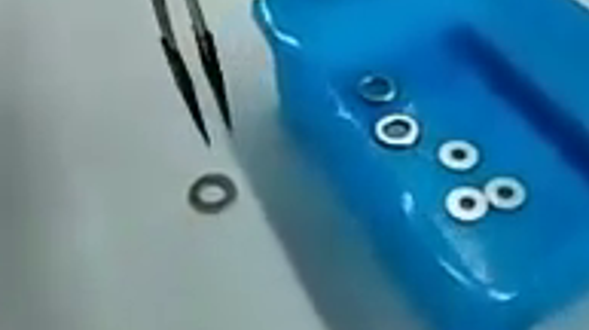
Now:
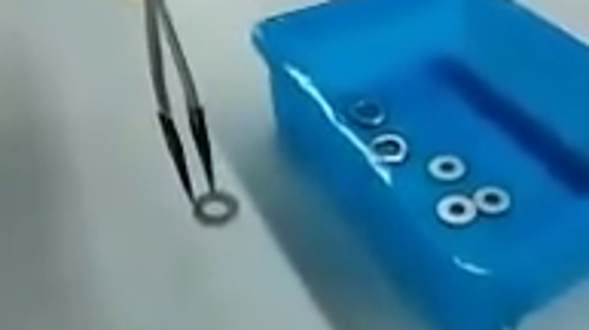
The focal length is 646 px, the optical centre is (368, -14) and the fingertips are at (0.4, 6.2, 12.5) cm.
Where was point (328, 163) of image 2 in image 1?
[332, 146]
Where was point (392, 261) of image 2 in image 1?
[396, 260]
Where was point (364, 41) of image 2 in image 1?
[376, 8]
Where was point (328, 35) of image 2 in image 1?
[337, 2]
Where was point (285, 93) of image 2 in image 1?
[288, 67]
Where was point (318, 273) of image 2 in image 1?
[318, 270]
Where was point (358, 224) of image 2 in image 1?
[362, 216]
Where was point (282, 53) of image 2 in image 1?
[287, 23]
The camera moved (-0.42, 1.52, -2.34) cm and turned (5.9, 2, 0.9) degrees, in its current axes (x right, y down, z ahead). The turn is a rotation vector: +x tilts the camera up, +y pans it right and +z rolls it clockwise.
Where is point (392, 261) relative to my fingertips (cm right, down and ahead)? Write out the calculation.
In image 1: (396, 260)
Lens distortion: large, but it mostly cancels out here
Without the rotation = (396, 260) rotated by (-5.9, -2, -0.9) degrees = (379, 342)
Disparity in y = 342 - 261 = 81 px
Pixels from centre = 342 - (-14) = 356 px
Depth = (focal length * move down - pixels from centre * move ahead) / disparity = (646 * 1.52 - 356 * (-2.34)) / 81 = (981.92 - (-833.04)) / 81 = 1814.96 / 81 = 22.4 cm
Right of the camera: about 0.9 cm
Down from the camera: about 10.2 cm
From the fingertips = (right, down, depth) - fingertips = (0.9, 10.2, 22.4) - (0.4, 6.2, 12.5) = (0.5, 4.0, 9.9) cm
Would the fingertips close on that exact spot? no
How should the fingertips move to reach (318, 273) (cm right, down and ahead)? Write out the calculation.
In image 1: (318, 270)
Lens distortion: large, but it mostly cancels out here
Without the rotation = (318, 270) rotated by (-5.9, -2, -0.9) degrees = (297, 356)
Disparity in y = 356 - 273 = 83 px
Pixels from centre = 356 - (-14) = 370 px
Depth = (focal length * move down - pixels from centre * move ahead) / disparity = (646 * 1.52 - 370 * (-2.34)) / 83 = (981.92 - (-865.8)) / 83 = 1847.72 / 83 = 22.3 cm
Right of the camera: about -1.8 cm
Down from the camera: about 10.7 cm
From the fingertips = (right, down, depth) - fingertips = (-1.8, 10.7, 22.3) - (0.4, 6.2, 12.5) = (-2.2, 4.5, 9.8) cm
Would the fingertips close on that exact spot? no
